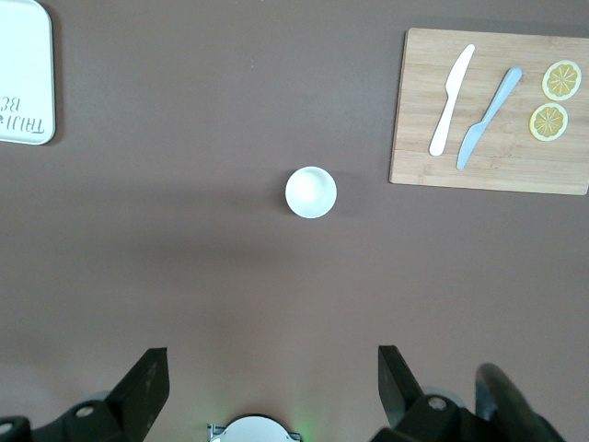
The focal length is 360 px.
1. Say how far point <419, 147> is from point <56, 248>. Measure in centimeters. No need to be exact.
66 cm
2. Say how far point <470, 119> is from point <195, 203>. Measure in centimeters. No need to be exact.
48 cm
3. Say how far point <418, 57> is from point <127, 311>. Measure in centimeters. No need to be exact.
67 cm
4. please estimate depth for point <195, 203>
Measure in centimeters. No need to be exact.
62 cm
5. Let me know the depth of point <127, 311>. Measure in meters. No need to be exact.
0.66 m
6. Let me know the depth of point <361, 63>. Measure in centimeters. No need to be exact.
57 cm
